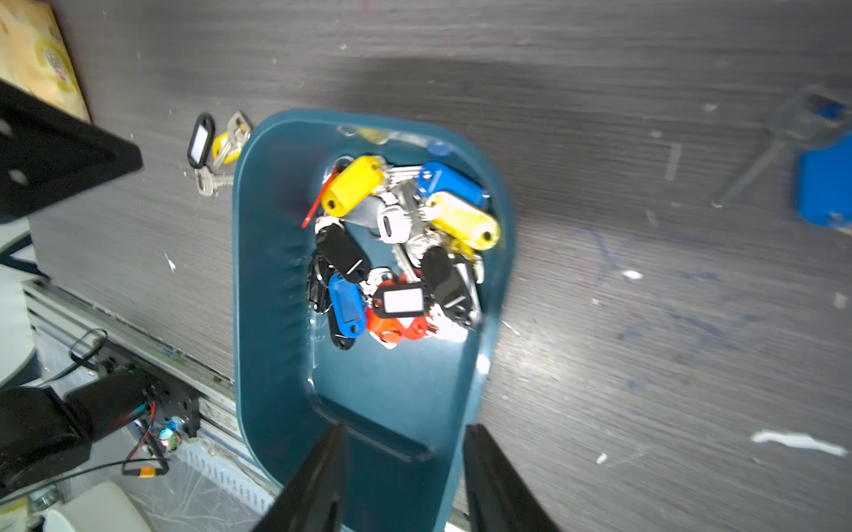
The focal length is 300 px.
### Once the picture is rotated 180 degrees, which would have the smaller top-origin y pixel value, the blue-tagged key near column 347, row 302 or the yellow tag near column 454, row 215?
the blue-tagged key

### Once the picture is rotated 180 degrees, which would have the larger top-origin y pixel value, the blue-tagged key near column 347, row 302 or the yellow tag near column 454, row 215?
the yellow tag

